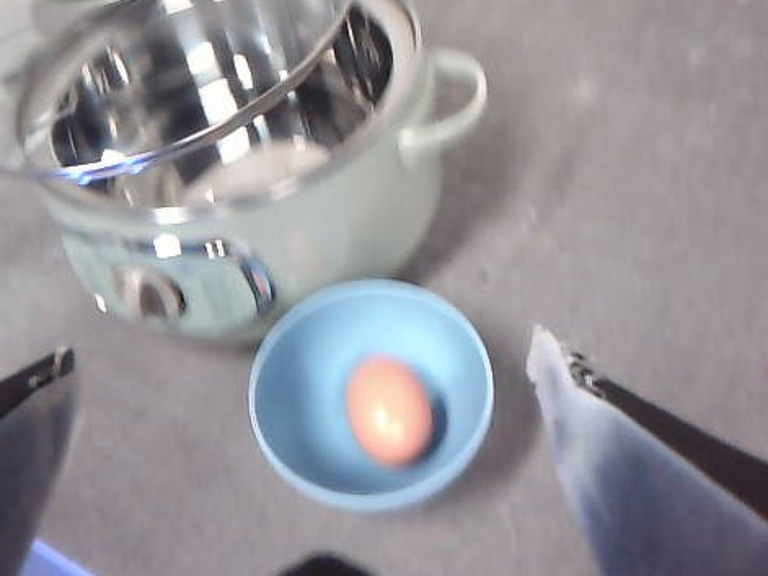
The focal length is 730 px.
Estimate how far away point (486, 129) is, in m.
0.542
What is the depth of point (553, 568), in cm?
8.5
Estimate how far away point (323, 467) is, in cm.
37.8
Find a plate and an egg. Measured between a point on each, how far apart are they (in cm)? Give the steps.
Plate: at (300, 400), depth ≈ 39.6 cm
Egg: at (387, 410), depth ≈ 36.8 cm
Gap in the image plane ≈ 4.4 cm
Depth gap = 39.6 - 36.8 = 2.8 cm
Straight-line distance = sqrt(gap in the image plane^2 + depth gap^2) = sqrt(4.4^2 + 2.8^2) = 5.2 cm
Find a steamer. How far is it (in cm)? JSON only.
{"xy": [269, 211], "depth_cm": 35.4}
